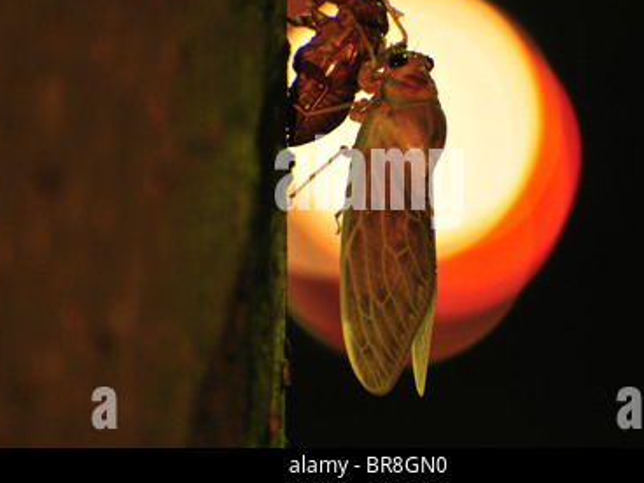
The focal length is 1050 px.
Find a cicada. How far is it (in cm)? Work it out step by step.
Pixel: (392, 223)
Opposite edges: (378, 394), (399, 44)
Size in the image = sqrt((399 - 378)**2 + (394 - 44)**2) = 351 px
Real size ~ 5.4 cm
Distance from the camera = focal length * real size / size in the image = 1050 * 5.4 / 351 = 16.2 cm
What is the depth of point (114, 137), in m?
0.09
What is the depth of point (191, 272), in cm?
9.7
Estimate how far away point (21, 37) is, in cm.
9.3
